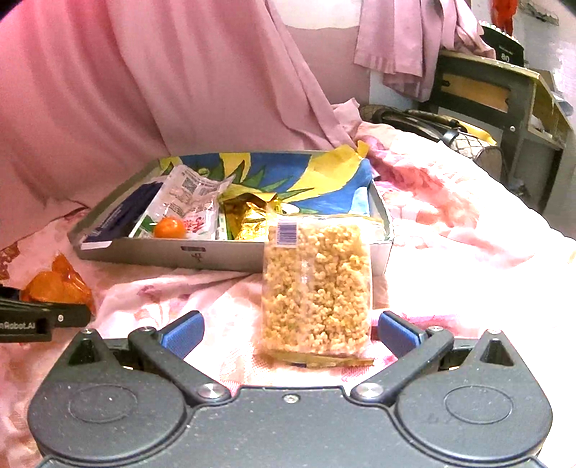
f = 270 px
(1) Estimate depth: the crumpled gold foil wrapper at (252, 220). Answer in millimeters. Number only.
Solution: 256
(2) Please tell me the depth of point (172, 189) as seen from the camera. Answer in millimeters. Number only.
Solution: 299
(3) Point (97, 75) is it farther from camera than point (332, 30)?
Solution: No
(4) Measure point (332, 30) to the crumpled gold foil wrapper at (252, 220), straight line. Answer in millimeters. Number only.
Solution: 555
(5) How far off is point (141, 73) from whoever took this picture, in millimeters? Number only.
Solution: 313
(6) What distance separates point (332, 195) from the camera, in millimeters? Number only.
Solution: 349
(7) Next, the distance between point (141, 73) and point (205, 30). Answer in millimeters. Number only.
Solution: 141
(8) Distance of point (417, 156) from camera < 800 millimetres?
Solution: Yes
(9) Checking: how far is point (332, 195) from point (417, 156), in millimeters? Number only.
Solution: 145
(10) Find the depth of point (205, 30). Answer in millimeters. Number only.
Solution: 344
